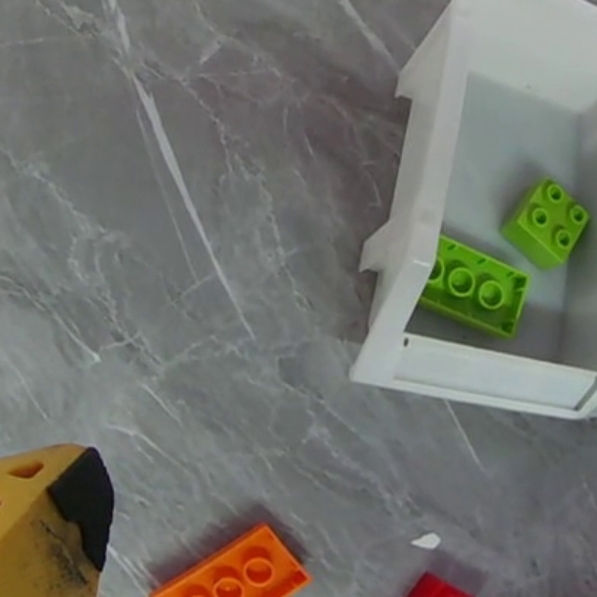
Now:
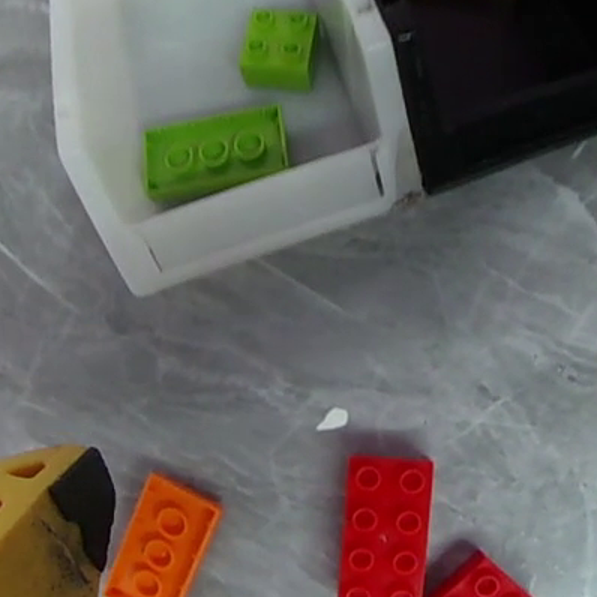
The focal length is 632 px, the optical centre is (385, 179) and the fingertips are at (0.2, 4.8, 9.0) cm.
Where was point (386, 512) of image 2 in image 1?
out of view
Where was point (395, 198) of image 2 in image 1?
[582, 416]
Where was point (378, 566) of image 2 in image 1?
out of view
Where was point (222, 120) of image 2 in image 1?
[479, 258]
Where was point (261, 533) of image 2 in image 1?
out of view
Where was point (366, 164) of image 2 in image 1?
[586, 385]
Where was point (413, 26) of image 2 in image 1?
out of view
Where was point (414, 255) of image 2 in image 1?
[546, 446]
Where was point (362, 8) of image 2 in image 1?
out of view
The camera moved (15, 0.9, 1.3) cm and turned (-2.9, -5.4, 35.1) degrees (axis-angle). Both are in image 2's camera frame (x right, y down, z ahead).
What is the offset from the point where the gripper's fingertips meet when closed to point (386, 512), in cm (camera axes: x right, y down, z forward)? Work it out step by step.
Match in image 1: out of view, so can't triangulate
Estimated depth ≈ 20.8 cm
Right of the camera ≈ 0.0 cm
Down from the camera ≈ 12.3 cm
From the fingertips = (right, down, depth) - fingertips = (0.0, 12.3, 20.8) - (0.2, 4.8, 9.0) = (-0.2, 7.5, 11.8) cm
Is that point where the fingertips would close? no
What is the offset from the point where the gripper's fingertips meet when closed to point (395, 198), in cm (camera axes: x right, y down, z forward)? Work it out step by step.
Match in image 1: (582, 416)
Lens distortion: too large to triangulate
Estimated depth ≈ 23.7 cm
Right of the camera = (x - centre x) · depth / focal length = (395 - 385) · 23.7 / 632 = 0.4 cm
Down from the camera = (y - centre y) · depth / focal length = (198 - 179) · 23.7 / 632 = 0.7 cm
From the fingertips = (right, down, depth) - fingertips = (0.4, 0.7, 23.7) - (0.2, 4.8, 9.0) = (0.2, -4.1, 14.7) cm
Is that point where the fingertips would close? no
